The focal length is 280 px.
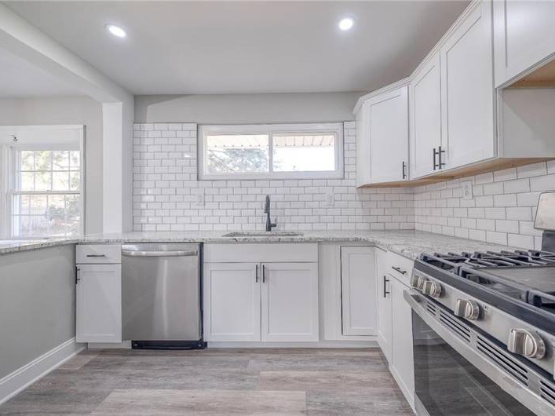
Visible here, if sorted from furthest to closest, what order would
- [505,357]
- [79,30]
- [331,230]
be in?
1. [331,230]
2. [79,30]
3. [505,357]

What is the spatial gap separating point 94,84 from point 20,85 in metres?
1.10

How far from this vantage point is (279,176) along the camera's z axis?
3.06 meters

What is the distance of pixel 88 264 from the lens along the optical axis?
2.44 metres

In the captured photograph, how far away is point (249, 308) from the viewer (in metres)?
2.35

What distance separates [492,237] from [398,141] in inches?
39.8

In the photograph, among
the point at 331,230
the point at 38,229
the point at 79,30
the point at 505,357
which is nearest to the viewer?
the point at 505,357

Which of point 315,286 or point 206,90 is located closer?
point 315,286

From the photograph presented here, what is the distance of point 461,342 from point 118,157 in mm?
3192

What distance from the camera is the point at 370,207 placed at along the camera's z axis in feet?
9.78

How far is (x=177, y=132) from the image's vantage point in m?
3.14

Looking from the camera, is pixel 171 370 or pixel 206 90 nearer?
pixel 171 370

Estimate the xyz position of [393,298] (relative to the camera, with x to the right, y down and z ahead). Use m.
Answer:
(0.74, 0.58, 1.78)

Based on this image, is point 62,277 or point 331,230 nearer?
point 62,277

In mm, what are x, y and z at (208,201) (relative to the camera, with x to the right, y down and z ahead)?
(-736, -72, 3098)

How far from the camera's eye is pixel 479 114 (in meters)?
1.36

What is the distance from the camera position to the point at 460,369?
926 mm

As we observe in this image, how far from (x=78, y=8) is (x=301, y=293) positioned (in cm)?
250

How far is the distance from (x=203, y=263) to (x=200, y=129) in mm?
1544

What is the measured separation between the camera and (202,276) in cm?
237

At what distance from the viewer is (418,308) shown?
1.22m

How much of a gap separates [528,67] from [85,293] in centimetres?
316

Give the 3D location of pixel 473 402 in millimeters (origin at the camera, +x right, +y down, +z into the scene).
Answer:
(601, 594, 844)
